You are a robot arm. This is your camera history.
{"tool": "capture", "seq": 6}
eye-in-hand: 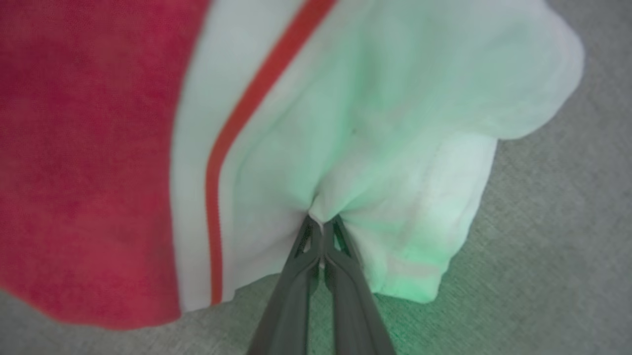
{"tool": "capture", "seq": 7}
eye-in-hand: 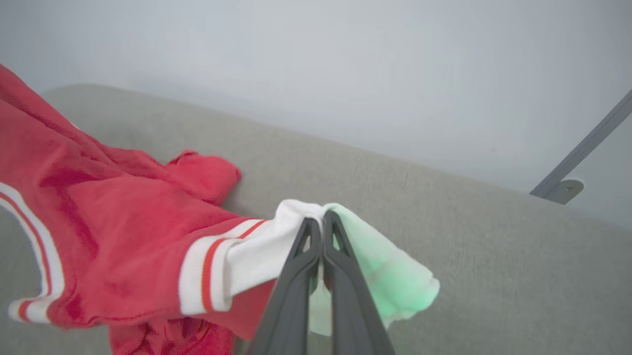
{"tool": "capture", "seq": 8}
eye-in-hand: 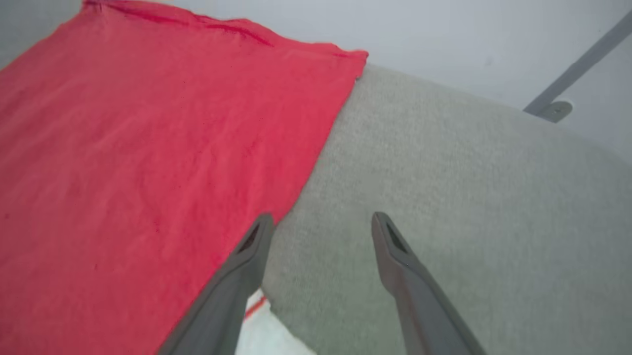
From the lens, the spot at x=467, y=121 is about 0.269 m away.
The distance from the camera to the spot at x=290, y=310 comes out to 0.181 m.
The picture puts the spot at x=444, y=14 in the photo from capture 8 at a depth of 0.318 m.
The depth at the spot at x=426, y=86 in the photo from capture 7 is 0.364 m.
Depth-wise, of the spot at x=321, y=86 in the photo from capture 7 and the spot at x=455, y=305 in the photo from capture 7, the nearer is the spot at x=455, y=305 in the photo from capture 7.
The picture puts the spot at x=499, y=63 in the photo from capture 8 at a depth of 0.353 m.
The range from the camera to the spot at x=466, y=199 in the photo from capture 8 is 0.227 m.
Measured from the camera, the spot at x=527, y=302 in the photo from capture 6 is 0.104 m away.
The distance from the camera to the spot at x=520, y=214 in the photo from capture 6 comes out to 0.103 m.
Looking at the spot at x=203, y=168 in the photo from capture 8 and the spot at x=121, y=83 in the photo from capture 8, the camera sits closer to the spot at x=203, y=168 in the photo from capture 8.
